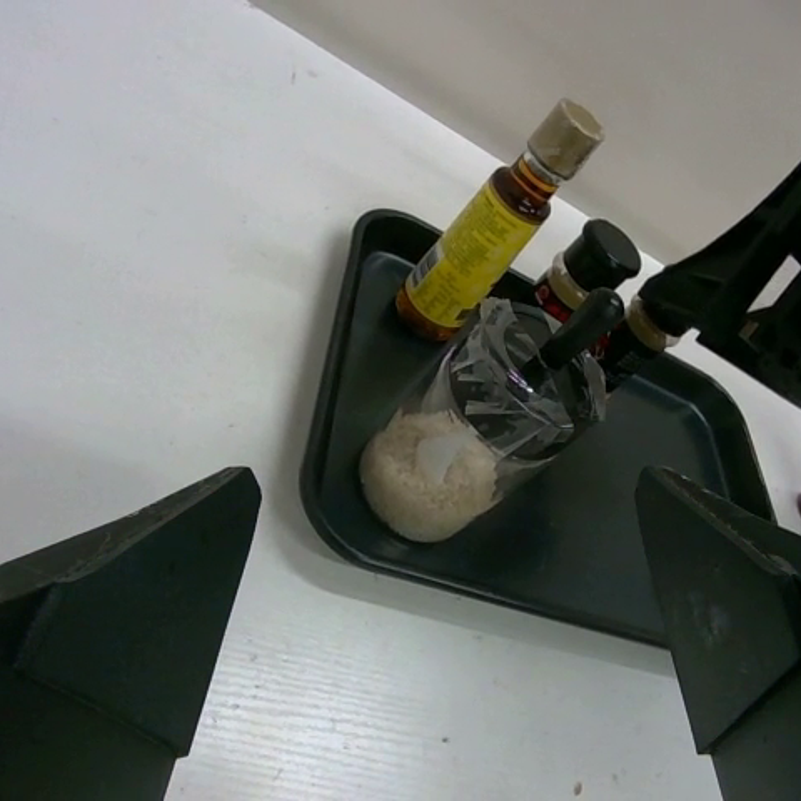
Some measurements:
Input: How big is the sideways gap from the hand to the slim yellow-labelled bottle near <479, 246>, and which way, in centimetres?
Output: right: 1.2 centimetres
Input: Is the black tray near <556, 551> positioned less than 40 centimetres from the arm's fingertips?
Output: yes
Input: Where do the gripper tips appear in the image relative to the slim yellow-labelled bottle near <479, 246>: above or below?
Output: below
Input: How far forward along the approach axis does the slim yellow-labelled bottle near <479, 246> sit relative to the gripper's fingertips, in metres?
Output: 0.201 metres
